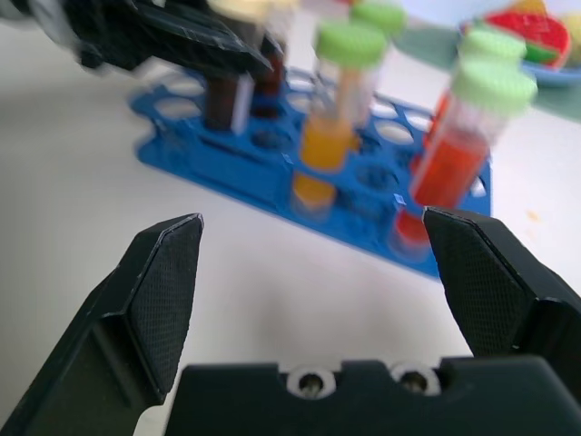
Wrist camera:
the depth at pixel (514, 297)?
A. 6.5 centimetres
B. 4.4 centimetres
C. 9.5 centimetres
A

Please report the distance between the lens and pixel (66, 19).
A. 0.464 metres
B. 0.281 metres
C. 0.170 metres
C

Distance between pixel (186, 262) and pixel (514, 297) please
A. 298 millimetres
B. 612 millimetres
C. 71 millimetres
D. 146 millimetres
C

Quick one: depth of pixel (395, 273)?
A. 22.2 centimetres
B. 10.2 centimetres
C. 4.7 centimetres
A

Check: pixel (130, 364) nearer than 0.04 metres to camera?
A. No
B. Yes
A

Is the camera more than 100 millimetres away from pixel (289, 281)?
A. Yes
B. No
A

